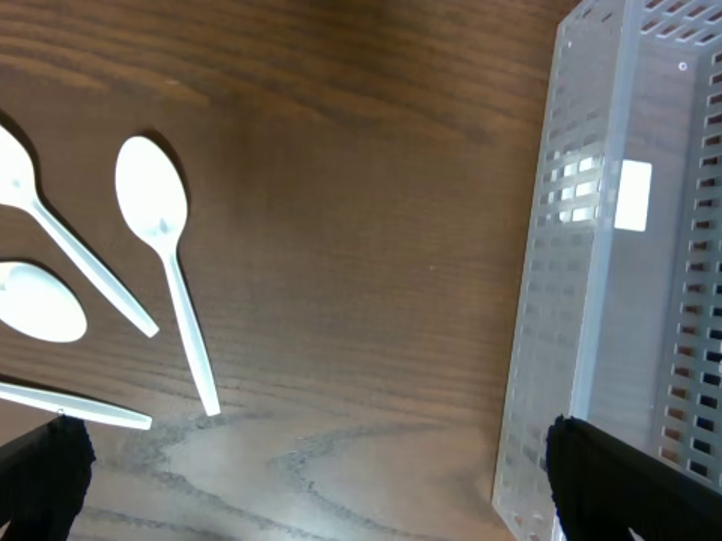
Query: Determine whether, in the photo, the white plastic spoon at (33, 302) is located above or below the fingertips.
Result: above
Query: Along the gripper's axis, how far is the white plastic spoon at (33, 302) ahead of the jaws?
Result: 17.5cm
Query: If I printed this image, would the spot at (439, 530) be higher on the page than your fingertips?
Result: no
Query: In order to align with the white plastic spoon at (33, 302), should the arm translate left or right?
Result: left
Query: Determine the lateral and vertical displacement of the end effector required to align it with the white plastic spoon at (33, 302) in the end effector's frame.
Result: 16.2cm left; 6.8cm down
